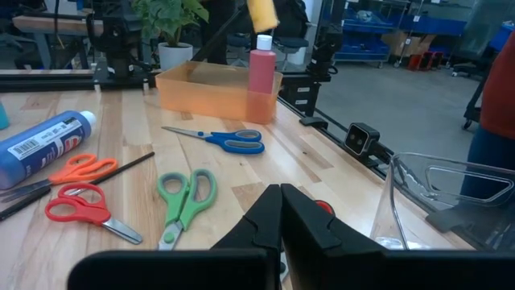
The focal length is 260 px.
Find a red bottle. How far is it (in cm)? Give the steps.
Location: (260, 101)
Edge pixels: (261, 35), (261, 122)
Apparent span = 122 - 35 = 87 px
Real span ≈ 16.7 cm
Depth = focal length × real span / apparent span = 260 × 16.7 / 87 = 49.9 cm
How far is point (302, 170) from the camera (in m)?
0.41
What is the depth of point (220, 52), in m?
0.76
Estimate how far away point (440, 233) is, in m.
0.32
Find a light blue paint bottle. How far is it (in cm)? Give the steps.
Location: (35, 147)
Edge pixels: (32, 127), (52, 160)
Apparent span = √((52 - 32)² + (160 - 127)²) = 39 px
Real span ≈ 4.9 cm
Depth = focal length × real span / apparent span = 260 × 4.9 / 39 = 32.7 cm
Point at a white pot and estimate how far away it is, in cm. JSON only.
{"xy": [174, 55], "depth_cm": 72.2}
